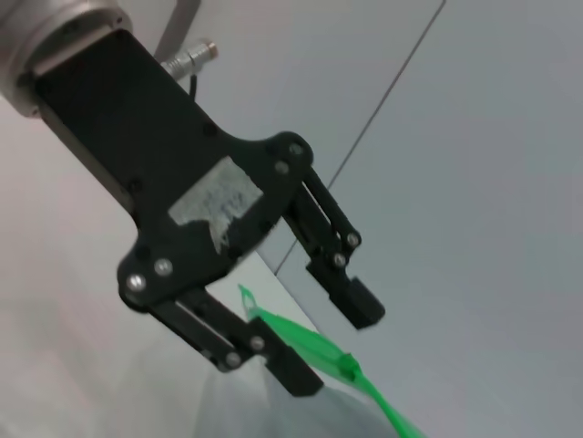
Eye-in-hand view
Prompt: what is the distance from camera to the surface at 485,234 minus the distance to the surface at 138,65
Options: 354 mm | 530 mm
Response: 354 mm

Prompt: what depth is the surface at 481,376 at
Options: 486 mm | 888 mm
Response: 486 mm

Prompt: How far is the surface at 557,16 from me, looking through this camera?
Options: 679 mm | 296 mm | 1028 mm | 448 mm
Response: 448 mm

